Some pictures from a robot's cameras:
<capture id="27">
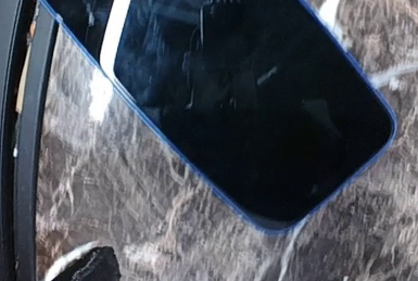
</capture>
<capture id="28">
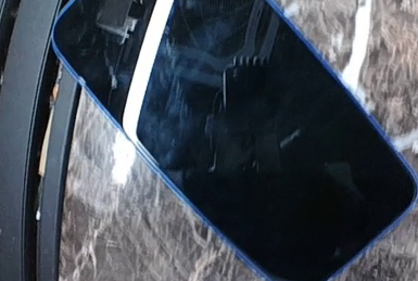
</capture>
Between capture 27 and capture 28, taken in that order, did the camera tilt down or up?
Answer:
Up.
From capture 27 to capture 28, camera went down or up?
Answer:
Up.
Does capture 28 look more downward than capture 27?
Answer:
No.
